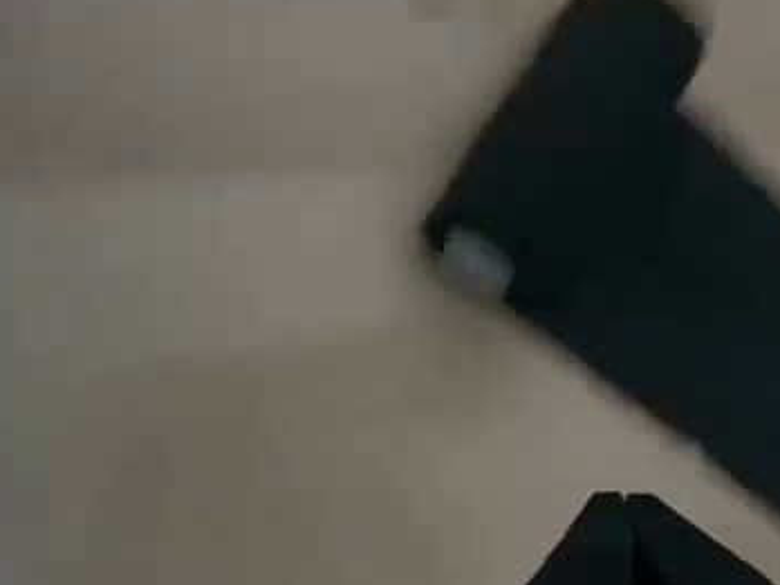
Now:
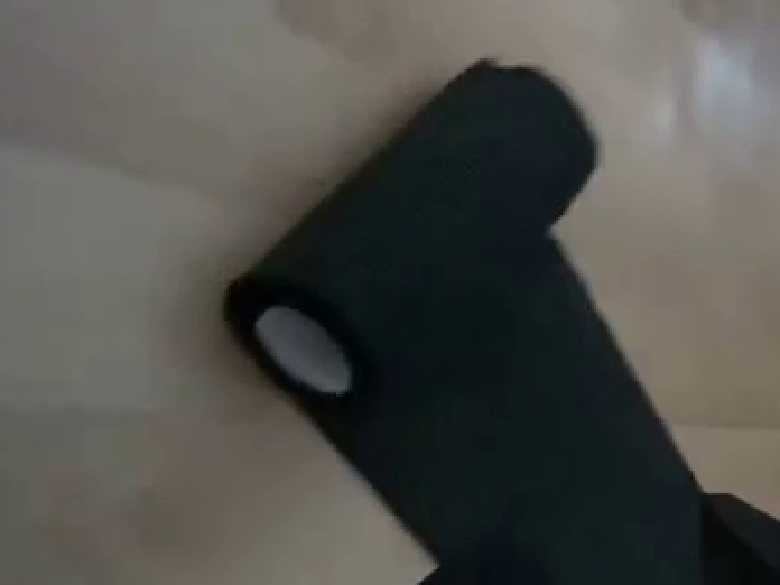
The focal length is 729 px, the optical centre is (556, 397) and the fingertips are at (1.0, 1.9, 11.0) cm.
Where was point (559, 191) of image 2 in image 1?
[674, 74]
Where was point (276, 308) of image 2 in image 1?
[453, 233]
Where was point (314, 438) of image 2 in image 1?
[515, 324]
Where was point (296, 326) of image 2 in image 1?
[473, 243]
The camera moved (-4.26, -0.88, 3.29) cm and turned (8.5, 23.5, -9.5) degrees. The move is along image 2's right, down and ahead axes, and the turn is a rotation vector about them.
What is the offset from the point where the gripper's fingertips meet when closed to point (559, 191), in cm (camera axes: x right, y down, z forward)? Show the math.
Same point in image 1: (674, 74)
Lens distortion: small
With the camera's turn undone = (674, 74) rotated by (-8.5, -23.5, 9.5) degrees = (414, 194)
Disparity in x = 414 − 559 = -145 px
Pixels from centre = 414 − 556 = -142 px
Depth = (focal length × move right − pixels from centre × move ahead) ÷ disparity = (729 × (-4.26) − (-142) × 3.29) ÷ (-145) = (-3105.54 − (-467.18)) ÷ (-145) = -2638.36 ÷ (-145) = 18.2 cm
Right of the camera = (x − centre x) × depth ÷ focal length = (559 − 556) × 18.2 ÷ 729 = 0.1 cm
Down from the camera = (y − centre y) × depth ÷ focal length = (191 − 397) × 18.2 ÷ 729 = -5.1 cm
From the fingertips = (right, down, depth) − fingertips = (0.1, -5.1, 18.2) − (1.0, 1.9, 11.0) = (-0.9, -7.0, 7.2) cm
Between the fingers? no
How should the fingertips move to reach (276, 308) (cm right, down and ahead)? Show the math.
Same point in image 1: (453, 233)
Lens distortion: small
With the camera's turn undone = (453, 233) rotated by (-8.5, -23.5, 9.5) degrees = (143, 285)
Disparity in x = 143 − 276 = -133 px
Pixels from centre = 143 − 556 = -413 px
Depth = (focal length × move right − pixels from centre × move ahead) ÷ disparity = (729 × (-4.26) − (-413) × 3.29) ÷ (-133) = (-3105.54 − (-1358.77)) ÷ (-133) = -1746.77 ÷ (-133) = 13.1 cm
Right of the camera = (x − centre x) × depth ÷ focal length = (276 − 556) × 13.1 ÷ 729 = -5.0 cm
Down from the camera = (y − centre y) × depth ÷ focal length = (308 − 397) × 13.1 ÷ 729 = -1.6 cm
From the fingertips = (right, down, depth) − fingertips = (-5.0, -1.6, 13.1) − (1.0, 1.9, 11.0) = (-6.0, -3.5, 2.1) cm
Between the fingers? no
